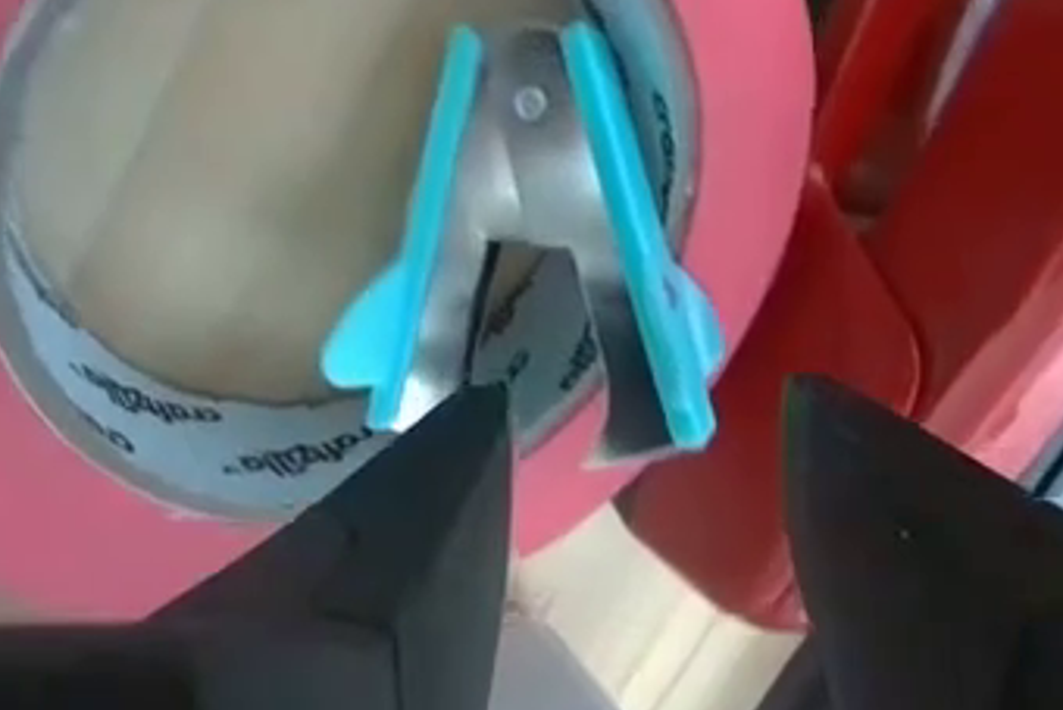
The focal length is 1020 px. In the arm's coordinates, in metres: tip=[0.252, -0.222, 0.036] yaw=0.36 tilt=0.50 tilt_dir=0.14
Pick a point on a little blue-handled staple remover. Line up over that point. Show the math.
Little blue-handled staple remover: at (529, 173)
Spot straight below the gripper: (638, 395)
Error right in the picture ≈ -0.005 m
Error up in the picture ≈ 0.022 m
Picture right, in the arm's axes = (cos(yaw), sin(yaw)) = (cos(0.36), sin(0.36)) = (0.936, 0.352)
Picture up, in the arm's axes = (-sin(yaw), cos(yaw)) = (-0.352, 0.936)
Move = error right × picture right + error up × picture up = -0.005 × (0.936, 0.352) + 0.022 × (-0.352, 0.936) = (-0.012, 0.019) m
New position = tip + move = (0.252, -0.222) + (-0.012, 0.019) = (0.240, -0.203) m
Length of the move = √((-0.012)² + 0.019²) = 0.022 m
Lined up before moving (within 0.02 m)? 0.022 ≥ 0.02, so no
